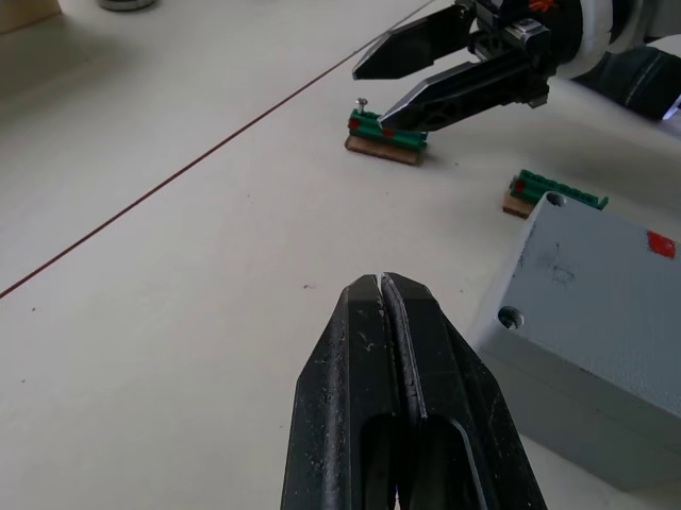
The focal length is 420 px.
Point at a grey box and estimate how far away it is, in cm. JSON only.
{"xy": [576, 328], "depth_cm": 12.8}
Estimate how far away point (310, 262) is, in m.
0.205
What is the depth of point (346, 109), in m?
0.284
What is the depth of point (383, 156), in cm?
25.5
